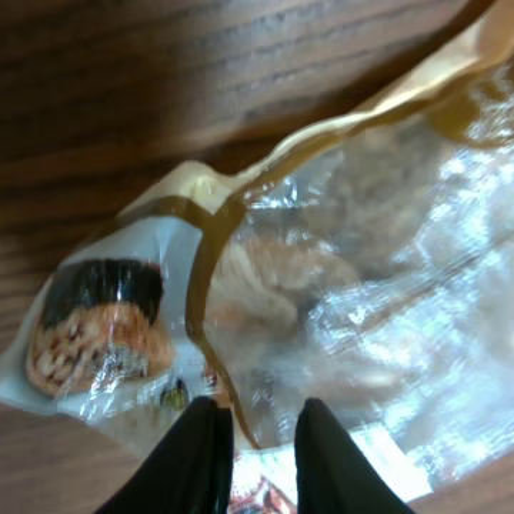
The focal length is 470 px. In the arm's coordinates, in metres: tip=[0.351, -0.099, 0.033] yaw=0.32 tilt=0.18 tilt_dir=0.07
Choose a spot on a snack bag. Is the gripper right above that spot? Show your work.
Snack bag: at (430, 273)
Where the gripper would land: (230, 339)
Gap right in the image ≈ 0.056 m
Gap up in the image ≈ 0.011 m
Image right, in the arm's axes = (cos(yaw), sin(yaw)) = (cos(0.32), sin(0.32)) = (0.949, 0.315)
Image up, in the arm's axes = (-sin(yaw), cos(yaw)) = (-0.315, 0.949)
Move = gap right × image right + gap up × image up = 0.056 × (0.949, 0.315) + 0.011 × (-0.315, 0.949) = (0.050, 0.028) m
New position = tip + move = (0.351, -0.099) + (0.050, 0.028) = (0.401, -0.071) m
Length of the move = √(0.050² + 0.028²) = 0.057 m
Lined up (within 0.02 m)? 0.057 ≥ 0.02, so no
